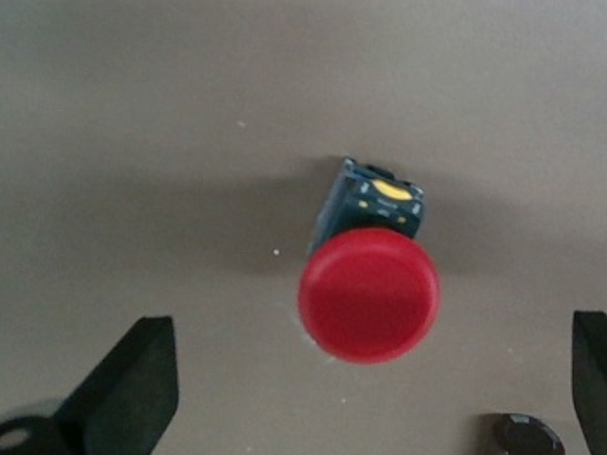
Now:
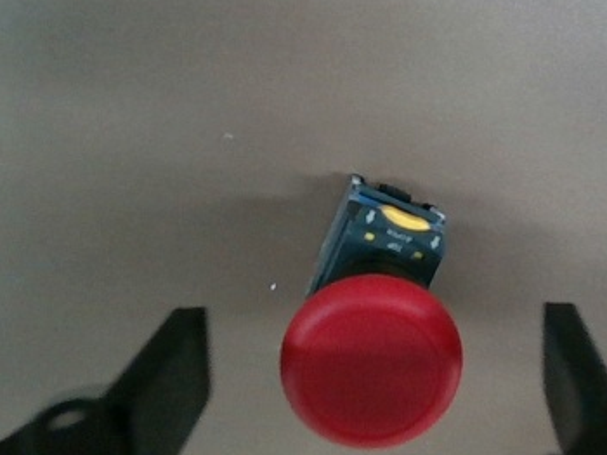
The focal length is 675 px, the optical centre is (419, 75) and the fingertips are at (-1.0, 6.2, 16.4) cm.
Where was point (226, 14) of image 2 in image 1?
[240, 22]
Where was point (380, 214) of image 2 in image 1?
[372, 186]
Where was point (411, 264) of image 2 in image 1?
[398, 226]
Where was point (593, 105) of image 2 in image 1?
[545, 100]
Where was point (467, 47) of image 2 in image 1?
[442, 52]
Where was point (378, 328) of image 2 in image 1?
[376, 268]
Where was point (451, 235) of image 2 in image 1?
[428, 206]
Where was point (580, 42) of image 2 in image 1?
[534, 49]
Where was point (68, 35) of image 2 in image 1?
[106, 38]
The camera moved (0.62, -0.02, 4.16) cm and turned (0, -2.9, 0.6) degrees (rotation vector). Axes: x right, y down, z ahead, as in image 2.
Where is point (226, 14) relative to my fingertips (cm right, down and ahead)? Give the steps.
In image 1: (240, 22)
Lens distortion: small
Without the rotation = (240, 22) rotated by (0, 2.9, -0.6) degrees = (276, 24)
Parallax in x = 276 - 226 = 50 px
Pixels from centre = 276 - 419 = -143 px
Depth = (focal length × move right - pixels from centre × move ahead) / parallax = (675 × 0.62 - (-143) × 4.16) / 50 = (418.5 - (-594.88)) / 50 = 1013.38 / 50 = 20.3 cm
Right of the camera = (x - centre x) × depth / focal length = (226 - 419) × 20.3 / 675 = -5.8 cm
Down from the camera = (y - centre y) × depth / focal length = (14 - 75) × 20.3 / 675 = -1.8 cm
From the fingertips = (right, down, depth) - fingertips = (-5.8, -1.8, 20.3) - (-1.0, 6.2, 16.4) = (-4.8, -8.0, 3.9) cm
Is that point where the fingertips would close? no
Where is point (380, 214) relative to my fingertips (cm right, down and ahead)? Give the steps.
In image 1: (372, 186)
Lens distortion: small
Without the rotation = (372, 186) rotated by (0, 2.9, -0.6) degrees = (407, 186)
Parallax in y = 186 - 214 = -28 px
Pixels from centre = 186 - 75 = 111 px
Depth = (focal length × move down - pixels from centre × move ahead) / parallax = (675 × (-0.02) - 111 × 4.16) / (-28) = (-13.5 - 461.76) / (-28) = -475.26 / (-28) = 17.0 cm
Right of the camera = (x - centre x) × depth / focal length = (380 - 419) × 17.0 / 675 = -1.0 cm
Down from the camera = (y - centre y) × depth / focal length = (214 - 75) × 17.0 / 675 = 3.5 cm
From the fingertips = (right, down, depth) - fingertips = (-1.0, 3.5, 17.0) - (-1.0, 6.2, 16.4) = (0.0, -2.7, 0.6) cm
Is that point where the fingertips would close? no
